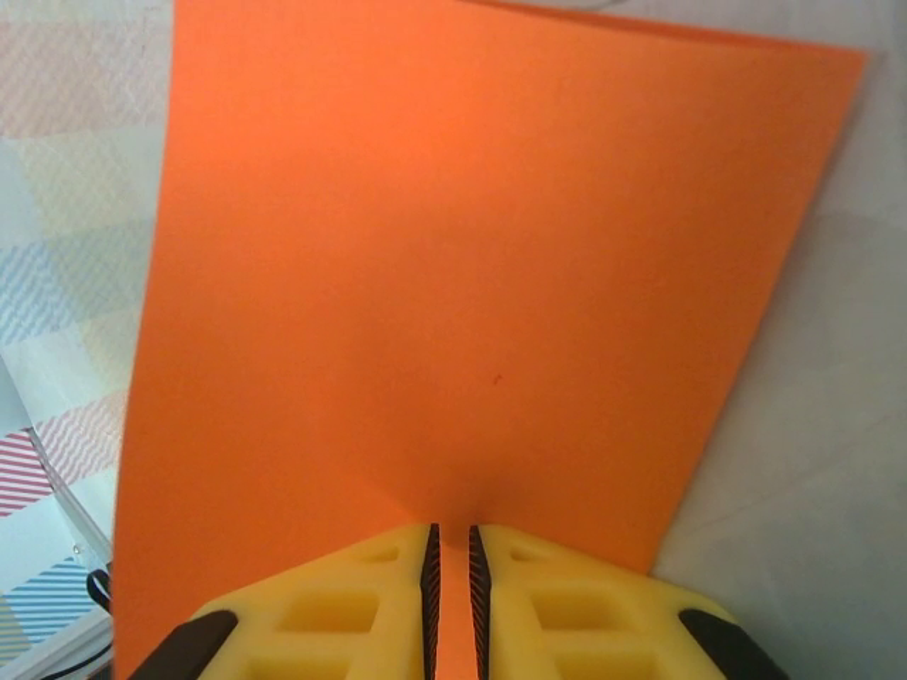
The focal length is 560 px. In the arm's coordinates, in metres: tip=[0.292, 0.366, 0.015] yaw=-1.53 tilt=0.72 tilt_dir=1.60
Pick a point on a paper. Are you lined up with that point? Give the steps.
Paper: at (468, 284)
Going straight down, the gripper lands at: (458, 549)
Error right in the image ≈ 0.001 m
Error up in the image ≈ 0.047 m
Image right, in the arm's axes = (cos(yaw), sin(yaw)) = (cos(-1.53), sin(-1.53)) = (0.041, -0.999)
Image up, in the arm's axes = (-sin(yaw), cos(yaw)) = (0.999, 0.041)
Move = error right × image right + error up × image up = 0.001 × (0.041, -0.999) + 0.047 × (0.999, 0.041) = (0.047, 0.001) m
New position = tip + move = (0.292, 0.366) + (0.047, 0.001) = (0.339, 0.367) m
Length of the move = √(0.047² + 0.001²) = 0.047 m
Lined up (within 0.02 m)? 0.047 ≥ 0.02, so no
